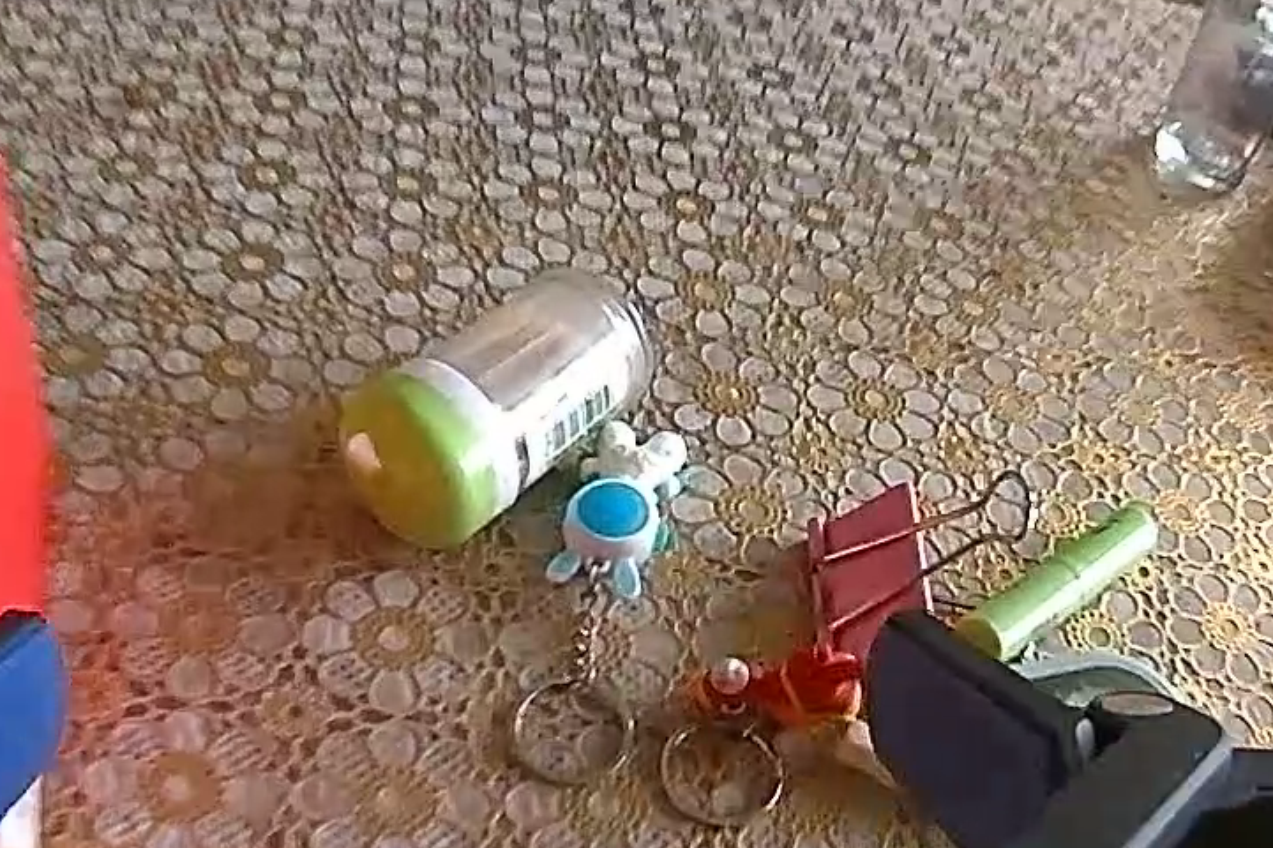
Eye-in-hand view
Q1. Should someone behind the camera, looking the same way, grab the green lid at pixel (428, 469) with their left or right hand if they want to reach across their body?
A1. right

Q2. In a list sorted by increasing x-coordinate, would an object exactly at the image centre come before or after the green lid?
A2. after

